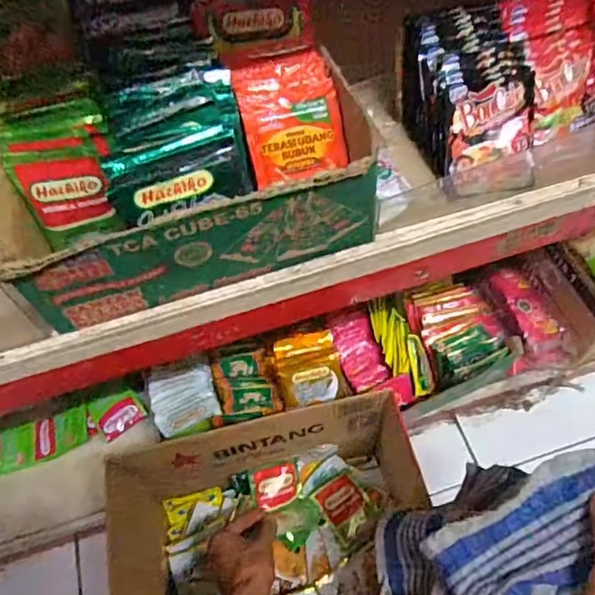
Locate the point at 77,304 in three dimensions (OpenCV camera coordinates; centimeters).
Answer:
(-15.4, 0.5, 38.3)

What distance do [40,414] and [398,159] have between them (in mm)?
627

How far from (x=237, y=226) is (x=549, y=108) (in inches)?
11.17

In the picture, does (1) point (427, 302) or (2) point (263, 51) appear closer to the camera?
(2) point (263, 51)

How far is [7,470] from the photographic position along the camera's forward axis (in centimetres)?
77.7

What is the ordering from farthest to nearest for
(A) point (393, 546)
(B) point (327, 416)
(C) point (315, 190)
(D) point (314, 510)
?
(D) point (314, 510) → (B) point (327, 416) → (A) point (393, 546) → (C) point (315, 190)

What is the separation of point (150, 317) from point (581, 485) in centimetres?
33.7

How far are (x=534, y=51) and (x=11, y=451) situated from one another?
814 millimetres

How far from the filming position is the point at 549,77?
44.3cm

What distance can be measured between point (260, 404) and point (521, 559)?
40.9cm

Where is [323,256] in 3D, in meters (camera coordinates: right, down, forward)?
(0.020, -0.031, 0.413)

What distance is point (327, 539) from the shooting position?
2.322 ft

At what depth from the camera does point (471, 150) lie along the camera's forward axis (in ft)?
1.42

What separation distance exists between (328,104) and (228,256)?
13.9 cm

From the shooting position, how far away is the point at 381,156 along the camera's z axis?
441 millimetres

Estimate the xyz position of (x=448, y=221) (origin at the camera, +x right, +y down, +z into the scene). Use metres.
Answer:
(0.119, -0.060, 0.427)

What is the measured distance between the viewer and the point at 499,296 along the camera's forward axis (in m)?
0.83

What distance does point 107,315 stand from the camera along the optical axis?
39.9 cm

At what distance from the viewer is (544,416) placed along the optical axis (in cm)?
84.3

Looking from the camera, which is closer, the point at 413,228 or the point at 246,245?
the point at 246,245

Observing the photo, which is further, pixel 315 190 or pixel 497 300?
pixel 497 300

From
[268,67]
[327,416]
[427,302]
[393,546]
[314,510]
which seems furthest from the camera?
[427,302]

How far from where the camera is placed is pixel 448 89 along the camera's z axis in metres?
0.42
